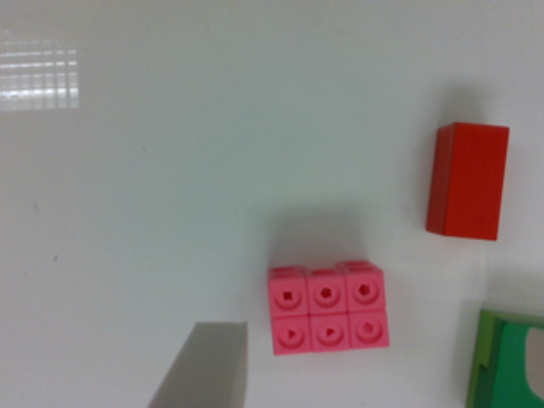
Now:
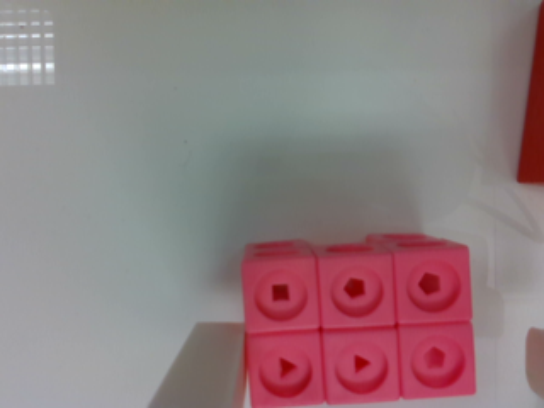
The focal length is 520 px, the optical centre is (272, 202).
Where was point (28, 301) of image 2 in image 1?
[145, 303]
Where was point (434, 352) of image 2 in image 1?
[367, 325]
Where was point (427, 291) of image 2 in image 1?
[363, 293]
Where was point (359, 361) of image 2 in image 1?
[329, 330]
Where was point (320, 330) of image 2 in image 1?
[308, 315]
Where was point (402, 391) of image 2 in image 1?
[351, 345]
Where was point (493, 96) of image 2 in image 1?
[406, 181]
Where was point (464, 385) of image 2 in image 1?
[383, 341]
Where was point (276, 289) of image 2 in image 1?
[285, 294]
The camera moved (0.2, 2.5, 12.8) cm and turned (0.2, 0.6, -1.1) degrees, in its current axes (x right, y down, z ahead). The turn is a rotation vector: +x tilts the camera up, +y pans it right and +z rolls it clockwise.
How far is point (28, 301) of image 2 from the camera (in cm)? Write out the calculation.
Match in image 1: (145, 303)
Lens distortion: small
Corrected for the turn = (145, 303) rotated by (-0.2, -0.6, 1.1) degrees = (137, 303)
Shift in x = 137 - 28 = 109 px
Pixels from centre = 137 - 272 = -135 px
Depth = (focal length * move right - pixels from centre * move ahead) / shift = (520 * 0.2 - (-135) * 12.8) / 109 = (104 - (-1728)) / 109 = 1832 / 109 = 16.8 cm
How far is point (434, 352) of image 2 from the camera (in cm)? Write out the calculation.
Match in image 1: (367, 325)
Lens distortion: small
Corrected for the turn = (367, 325) rotated by (-0.2, -0.6, 1.1) degrees = (359, 328)
Shift in x = 359 - 434 = -75 px
Pixels from centre = 359 - 272 = 87 px
Depth = (focal length * move right - pixels from centre * move ahead) / shift = (520 * 0.2 - 87 * 12.8) / (-75) = (104 - 1113.6) / (-75) = -1009.6 / (-75) = 13.5 cm
